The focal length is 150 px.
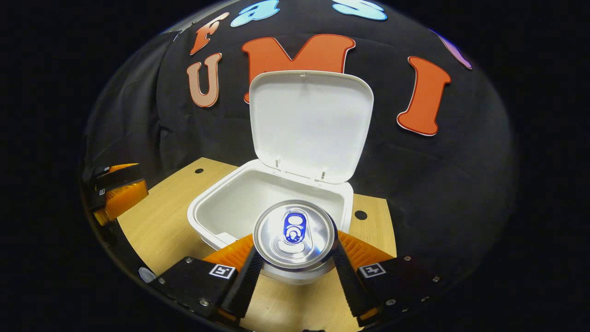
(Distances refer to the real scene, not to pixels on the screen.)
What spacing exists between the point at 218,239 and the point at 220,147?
0.642m

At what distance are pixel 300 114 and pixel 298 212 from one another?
0.502 ft

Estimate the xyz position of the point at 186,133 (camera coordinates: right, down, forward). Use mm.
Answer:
(-630, -236, 655)

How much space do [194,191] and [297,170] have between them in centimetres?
56.6

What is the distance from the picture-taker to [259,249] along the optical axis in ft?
0.329

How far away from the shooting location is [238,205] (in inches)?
10.11

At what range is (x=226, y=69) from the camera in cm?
36.7

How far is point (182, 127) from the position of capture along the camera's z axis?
0.617 meters

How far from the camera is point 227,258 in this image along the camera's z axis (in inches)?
3.27

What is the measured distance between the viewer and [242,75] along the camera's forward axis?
0.373 m

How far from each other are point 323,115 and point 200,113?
26.04 inches

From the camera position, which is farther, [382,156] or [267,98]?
[382,156]

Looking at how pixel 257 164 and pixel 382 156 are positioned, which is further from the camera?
pixel 382 156

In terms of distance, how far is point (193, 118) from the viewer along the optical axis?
59.6 cm

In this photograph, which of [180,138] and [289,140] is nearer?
[289,140]

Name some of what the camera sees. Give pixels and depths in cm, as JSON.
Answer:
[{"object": "open bin", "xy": [230, 207], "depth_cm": 23.6}, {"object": "pop can", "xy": [294, 234], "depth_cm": 10.8}]

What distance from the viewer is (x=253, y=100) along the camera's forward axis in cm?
20.9

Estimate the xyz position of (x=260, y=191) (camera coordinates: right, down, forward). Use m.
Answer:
(-0.077, 0.053, 0.311)
